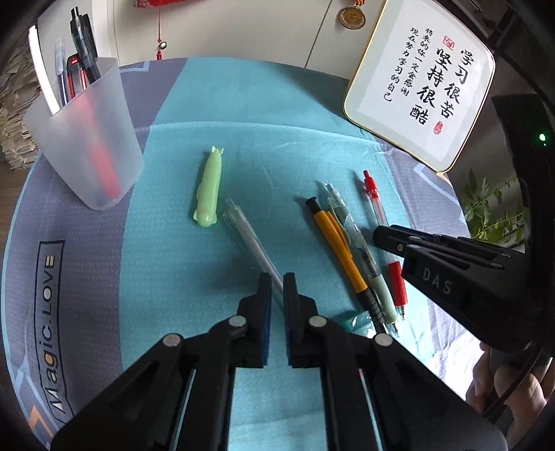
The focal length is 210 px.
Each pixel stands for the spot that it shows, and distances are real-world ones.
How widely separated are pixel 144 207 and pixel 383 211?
202 millimetres

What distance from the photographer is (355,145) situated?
0.697 feet

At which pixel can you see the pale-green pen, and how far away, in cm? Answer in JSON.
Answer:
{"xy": [364, 255], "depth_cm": 15.4}

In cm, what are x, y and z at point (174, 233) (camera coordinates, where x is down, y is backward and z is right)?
(0.5, -13.4, -7.2)

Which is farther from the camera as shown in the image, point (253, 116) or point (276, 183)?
point (253, 116)

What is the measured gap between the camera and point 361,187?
19.2cm

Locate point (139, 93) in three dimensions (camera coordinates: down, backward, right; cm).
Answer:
(-16.6, -18.3, -17.4)

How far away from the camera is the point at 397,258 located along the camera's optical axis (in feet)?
0.552

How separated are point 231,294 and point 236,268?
0.058 feet

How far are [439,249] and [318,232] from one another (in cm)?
9.0

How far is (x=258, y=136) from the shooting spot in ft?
0.608

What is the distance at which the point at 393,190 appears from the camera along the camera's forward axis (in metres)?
0.202

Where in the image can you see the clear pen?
[248,239]

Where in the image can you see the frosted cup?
(87, 149)

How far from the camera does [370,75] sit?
189 millimetres

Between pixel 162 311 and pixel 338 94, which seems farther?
pixel 338 94

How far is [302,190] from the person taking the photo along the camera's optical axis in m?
0.173

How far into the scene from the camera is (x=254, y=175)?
168 millimetres

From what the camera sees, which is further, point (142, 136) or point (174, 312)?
point (142, 136)

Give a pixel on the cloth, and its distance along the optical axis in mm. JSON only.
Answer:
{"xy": [278, 111], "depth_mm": 209}

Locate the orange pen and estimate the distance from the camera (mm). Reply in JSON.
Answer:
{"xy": [338, 243], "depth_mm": 152}

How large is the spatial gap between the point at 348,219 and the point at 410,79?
20.8 centimetres

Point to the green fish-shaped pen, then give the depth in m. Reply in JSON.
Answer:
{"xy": [208, 187], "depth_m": 0.145}
